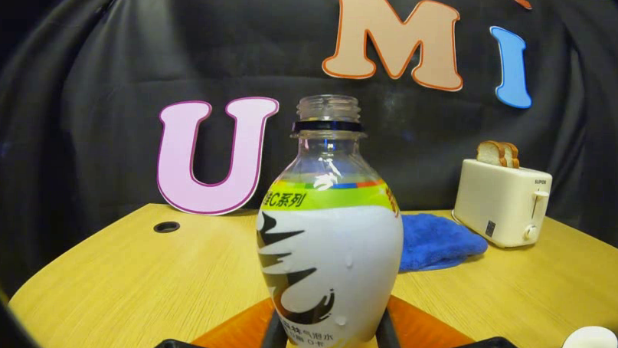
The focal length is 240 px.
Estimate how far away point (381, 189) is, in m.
0.090
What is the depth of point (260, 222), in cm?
8.8
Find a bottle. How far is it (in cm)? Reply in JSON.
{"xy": [328, 225], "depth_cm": 7.7}
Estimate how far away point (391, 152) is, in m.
0.530
